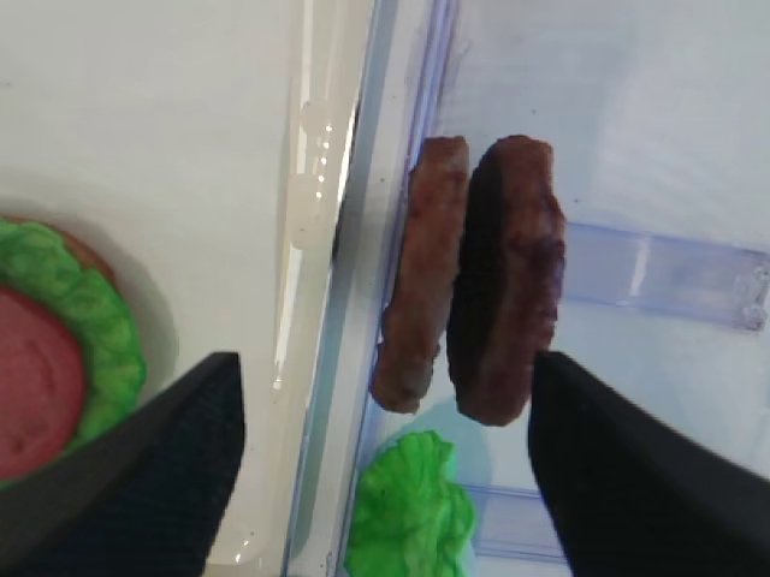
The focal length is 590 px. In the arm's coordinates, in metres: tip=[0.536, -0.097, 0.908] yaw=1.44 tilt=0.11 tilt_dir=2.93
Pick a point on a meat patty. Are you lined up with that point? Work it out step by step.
Meat patty: at (415, 315)
Where the gripper would land: (384, 333)
Offset right in the picture ≈ 0.008 m
Offset up in the picture ≈ 0.006 m
Picture right, in the arm's axes = (cos(yaw), sin(yaw)) = (cos(1.44), sin(1.44)) = (0.130, 0.991)
Picture up, in the arm's axes = (-sin(yaw), cos(yaw)) = (-0.991, 0.130)
Move = offset right * picture right + offset up * picture up = 0.008 * (0.130, 0.991) + 0.006 * (-0.991, 0.130) = (-0.005, 0.009) m
Goal = tip + move = (0.536, -0.097) + (-0.005, 0.009) = (0.531, -0.088) m
Distance to move = sqrt((-0.005)^2 + 0.009^2) = 0.010 m
Lined up (within 0.02 m)? 0.010 < 0.02, so yes
